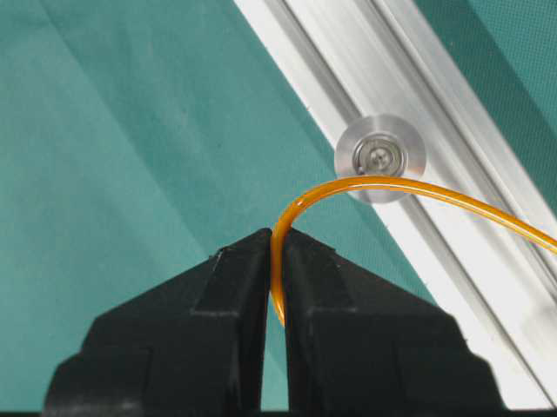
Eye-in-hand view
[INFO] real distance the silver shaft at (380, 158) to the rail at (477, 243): 66 mm
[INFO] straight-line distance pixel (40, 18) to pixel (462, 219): 204 mm
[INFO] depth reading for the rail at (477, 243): 228 mm
